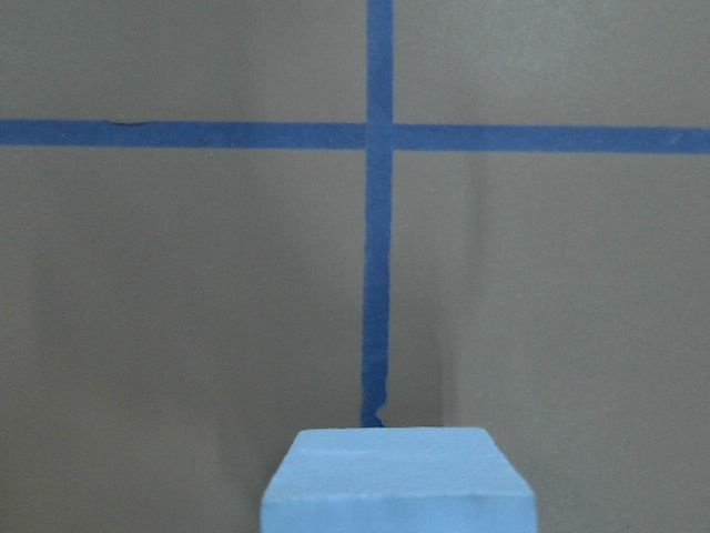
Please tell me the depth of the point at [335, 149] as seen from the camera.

about 19.9 centimetres

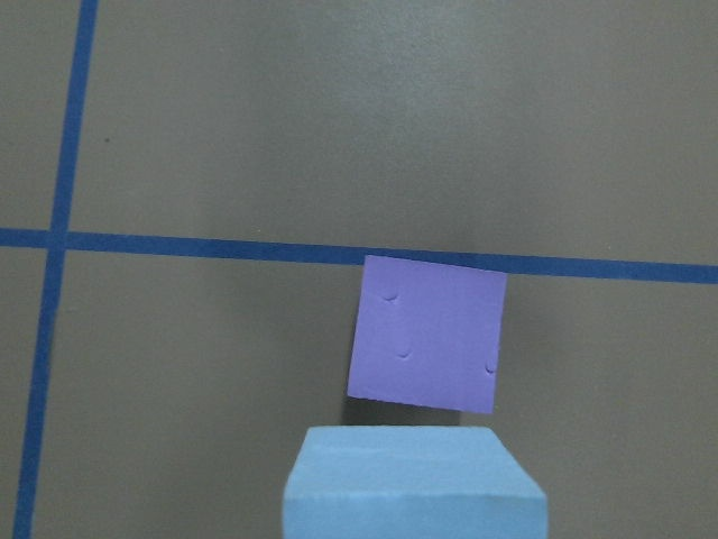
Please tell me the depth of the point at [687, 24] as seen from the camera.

about 29.3 centimetres

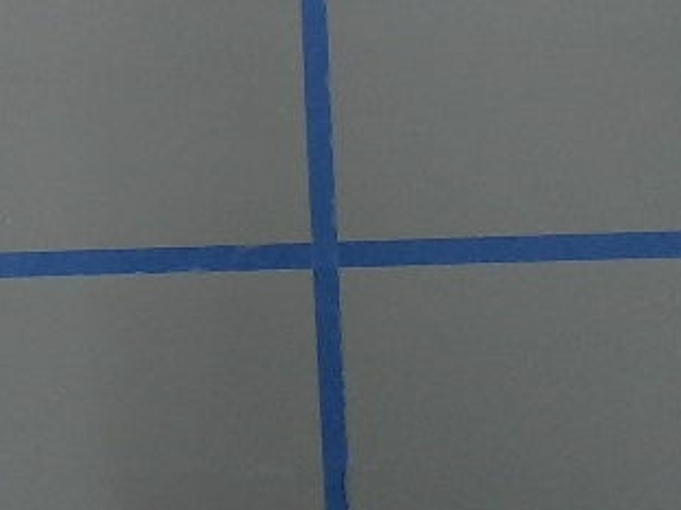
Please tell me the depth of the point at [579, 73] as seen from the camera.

about 40.1 centimetres

